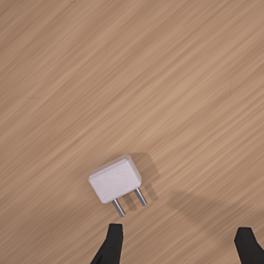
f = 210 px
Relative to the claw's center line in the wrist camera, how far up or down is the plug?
Approximately 1.4 cm up.
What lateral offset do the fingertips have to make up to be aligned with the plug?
Looks like 4.3 cm left.
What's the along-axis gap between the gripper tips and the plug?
3.0 cm in the pointing direction.
